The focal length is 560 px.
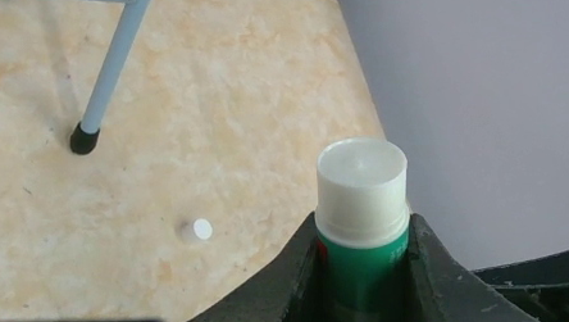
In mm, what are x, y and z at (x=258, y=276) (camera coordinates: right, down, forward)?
(-4, 21, 103)

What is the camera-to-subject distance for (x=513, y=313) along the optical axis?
82mm

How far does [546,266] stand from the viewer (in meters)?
0.172

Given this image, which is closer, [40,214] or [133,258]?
[40,214]

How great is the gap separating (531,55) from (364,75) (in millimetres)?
281

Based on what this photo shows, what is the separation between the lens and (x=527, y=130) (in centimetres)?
74.7

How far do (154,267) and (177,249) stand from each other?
2.8 cm

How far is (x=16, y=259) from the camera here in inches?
16.61

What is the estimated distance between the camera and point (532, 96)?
0.739 m

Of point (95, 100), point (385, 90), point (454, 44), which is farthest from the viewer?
point (385, 90)

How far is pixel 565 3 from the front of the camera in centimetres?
70.4

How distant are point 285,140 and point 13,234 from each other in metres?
0.321

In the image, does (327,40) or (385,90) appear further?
(385,90)

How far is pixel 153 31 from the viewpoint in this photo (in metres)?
0.590

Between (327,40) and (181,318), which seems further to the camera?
(327,40)

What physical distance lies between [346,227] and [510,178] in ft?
2.392

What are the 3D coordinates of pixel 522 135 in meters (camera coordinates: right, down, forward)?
(0.340, -0.037, 0.751)

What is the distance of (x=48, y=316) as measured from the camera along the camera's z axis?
421 millimetres

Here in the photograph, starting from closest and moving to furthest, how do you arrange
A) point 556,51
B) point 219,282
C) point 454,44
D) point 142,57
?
point 219,282 → point 142,57 → point 556,51 → point 454,44

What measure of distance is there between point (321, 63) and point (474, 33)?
0.236m

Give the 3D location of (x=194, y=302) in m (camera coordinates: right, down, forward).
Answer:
(-0.077, 0.124, 0.506)

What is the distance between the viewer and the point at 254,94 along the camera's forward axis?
0.661m

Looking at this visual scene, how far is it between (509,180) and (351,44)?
32.0 centimetres
